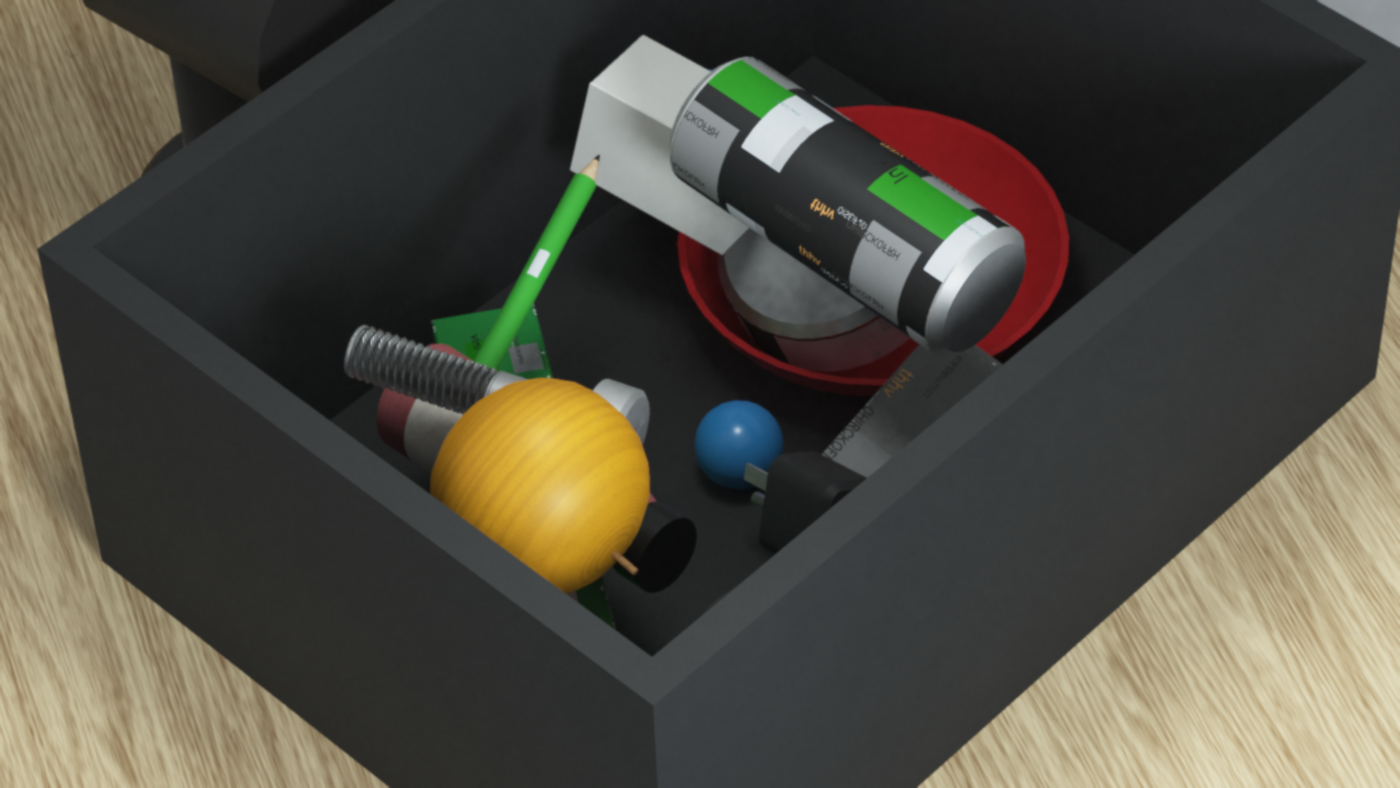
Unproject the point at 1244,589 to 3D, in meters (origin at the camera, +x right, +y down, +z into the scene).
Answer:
(0.204, 0.073, 1.537)

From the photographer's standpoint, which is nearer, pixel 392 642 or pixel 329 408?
pixel 392 642

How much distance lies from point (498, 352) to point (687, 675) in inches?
8.84

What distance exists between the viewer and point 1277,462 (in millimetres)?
1577

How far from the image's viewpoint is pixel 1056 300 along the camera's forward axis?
5.368ft

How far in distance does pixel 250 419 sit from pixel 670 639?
21.3cm

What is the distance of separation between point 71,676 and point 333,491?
7.89 inches

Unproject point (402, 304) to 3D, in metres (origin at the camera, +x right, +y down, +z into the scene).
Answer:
(-0.116, -0.035, 1.599)

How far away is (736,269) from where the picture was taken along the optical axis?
1.59 metres

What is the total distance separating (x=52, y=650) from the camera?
5.027ft

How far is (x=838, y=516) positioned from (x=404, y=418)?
22.0 cm

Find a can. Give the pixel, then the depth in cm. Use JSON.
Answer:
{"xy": [847, 206], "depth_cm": 146.1}

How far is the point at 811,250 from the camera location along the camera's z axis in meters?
1.47

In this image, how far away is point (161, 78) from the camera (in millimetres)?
1741

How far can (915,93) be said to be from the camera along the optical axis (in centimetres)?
169.8

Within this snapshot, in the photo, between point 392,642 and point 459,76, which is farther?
point 459,76

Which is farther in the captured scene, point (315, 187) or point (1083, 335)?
point (315, 187)

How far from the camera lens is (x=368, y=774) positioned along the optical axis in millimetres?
1489
